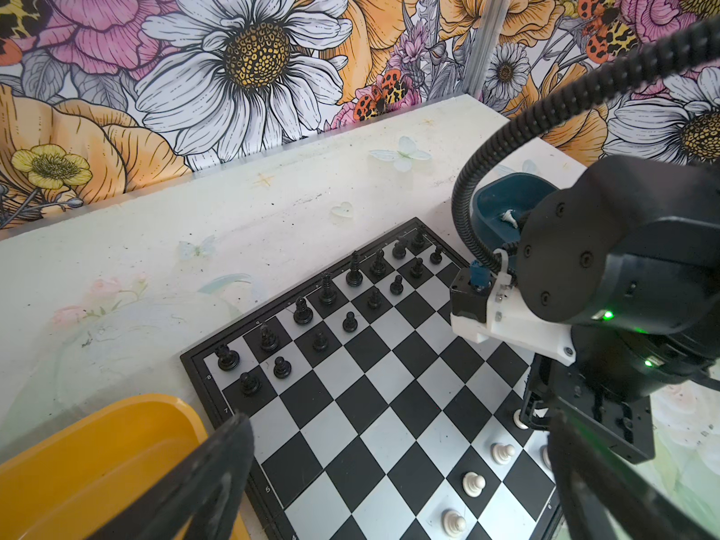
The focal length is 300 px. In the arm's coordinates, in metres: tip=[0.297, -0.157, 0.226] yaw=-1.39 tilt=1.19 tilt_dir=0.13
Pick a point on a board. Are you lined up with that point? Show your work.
Board: pixel (387, 415)
Spot straight below the gripper: (368, 502)
Gap right in the image ~ 0.014 m
Gap up in the image ~ 0.061 m
Image right, in the arm's axes = (cos(yaw), sin(yaw)) = (cos(-1.39), sin(-1.39)) = (0.180, -0.984)
Image up, in the arm's axes = (-sin(yaw), cos(yaw)) = (0.984, 0.180)
Move = gap right * image right + gap up * image up = 0.014 * (0.180, -0.984) + 0.061 * (0.984, 0.180) = (0.063, -0.003) m
New position = tip + move = (0.297, -0.157) + (0.063, -0.003) = (0.360, -0.160) m
Distance to move = sqrt(0.063**2 + (-0.003)**2) = 0.063 m
Lined up (within 0.02 m)? 0.063 >= 0.02, so no
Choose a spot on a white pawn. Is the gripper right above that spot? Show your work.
White pawn: pixel (474, 480)
Spot straight below the gripper: (368, 502)
Gap right in the image ~ 0.087 m
Gap up in the image ~ 0.013 m
Image right, in the arm's axes = (cos(yaw), sin(yaw)) = (cos(-1.39), sin(-1.39)) = (0.180, -0.984)
Image up, in the arm's axes = (-sin(yaw), cos(yaw)) = (0.984, 0.180)
Move = gap right * image right + gap up * image up = 0.087 * (0.180, -0.984) + 0.013 * (0.984, 0.180) = (0.028, -0.083) m
New position = tip + move = (0.297, -0.157) + (0.028, -0.083) = (0.325, -0.240) m
Distance to move = sqrt(0.028**2 + (-0.083)**2) = 0.088 m
Lined up (within 0.02 m)? 0.088 >= 0.02, so no
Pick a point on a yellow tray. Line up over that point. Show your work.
Yellow tray: pixel (63, 488)
Spot straight below the gripper: (368, 502)
Gap right in the image ~ -0.219 m
Gap up in the image ~ 0.007 m
Image right, in the arm's axes = (cos(yaw), sin(yaw)) = (cos(-1.39), sin(-1.39)) = (0.180, -0.984)
Image up, in the arm's axes = (-sin(yaw), cos(yaw)) = (0.984, 0.180)
Move = gap right * image right + gap up * image up = -0.219 * (0.180, -0.984) + 0.007 * (0.984, 0.180) = (-0.033, 0.217) m
New position = tip + move = (0.297, -0.157) + (-0.033, 0.217) = (0.264, 0.060) m
Distance to move = sqrt((-0.033)**2 + 0.217**2) = 0.219 m
Already lined up (within 0.02 m)? 0.219 >= 0.02, so no
